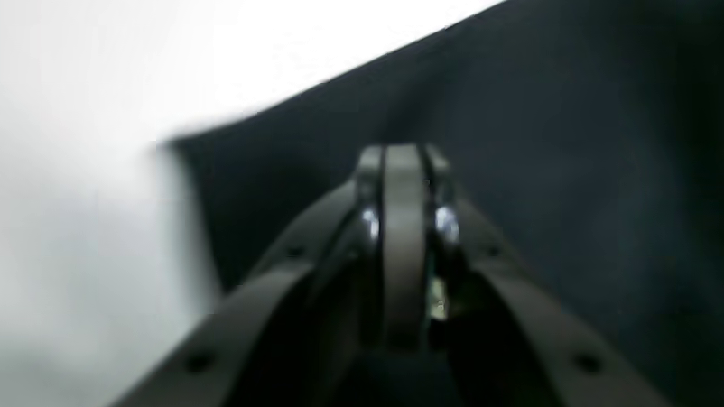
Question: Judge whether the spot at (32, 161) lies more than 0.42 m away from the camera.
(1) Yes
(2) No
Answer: (2)

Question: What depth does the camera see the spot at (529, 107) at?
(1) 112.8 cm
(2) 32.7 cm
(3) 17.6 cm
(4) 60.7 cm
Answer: (3)

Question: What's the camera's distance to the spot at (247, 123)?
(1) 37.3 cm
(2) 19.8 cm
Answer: (2)

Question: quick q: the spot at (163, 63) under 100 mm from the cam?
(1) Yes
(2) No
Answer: (2)

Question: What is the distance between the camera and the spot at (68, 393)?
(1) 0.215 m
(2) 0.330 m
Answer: (1)

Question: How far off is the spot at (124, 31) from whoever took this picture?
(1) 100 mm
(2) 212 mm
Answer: (2)

